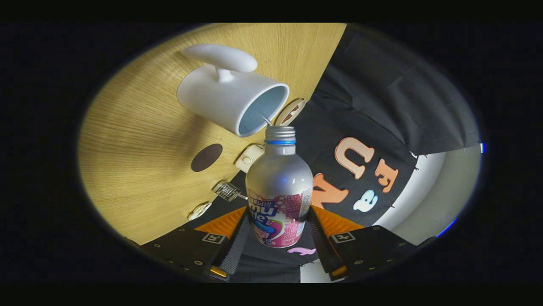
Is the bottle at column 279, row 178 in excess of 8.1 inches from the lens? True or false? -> False.
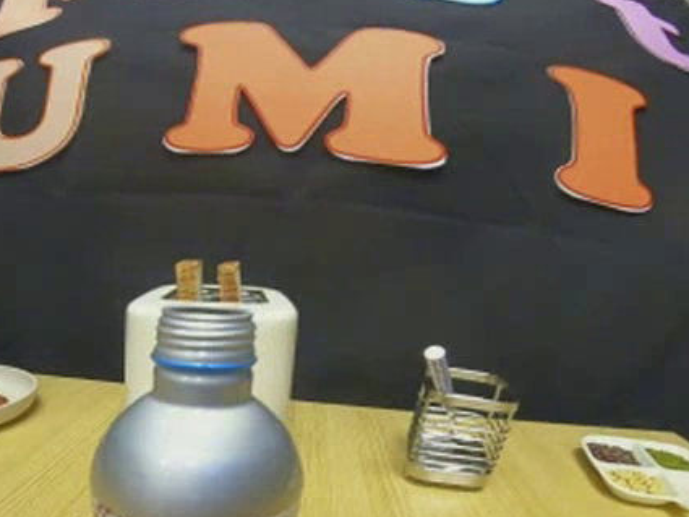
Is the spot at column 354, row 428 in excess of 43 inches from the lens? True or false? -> False.
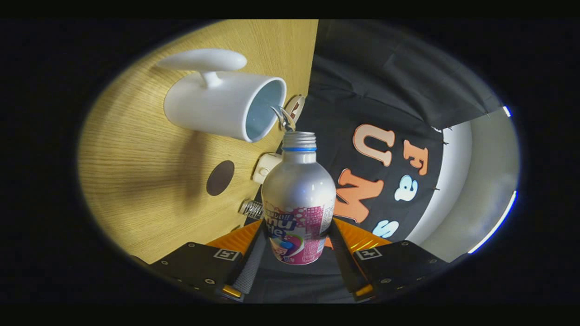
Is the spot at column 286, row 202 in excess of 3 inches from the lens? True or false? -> True.
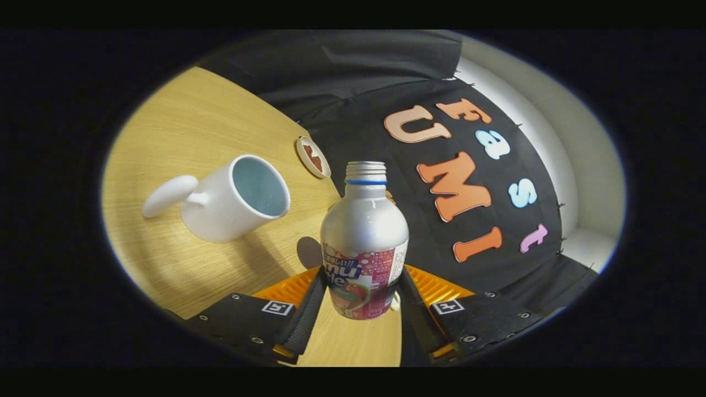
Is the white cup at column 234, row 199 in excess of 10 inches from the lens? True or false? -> False.
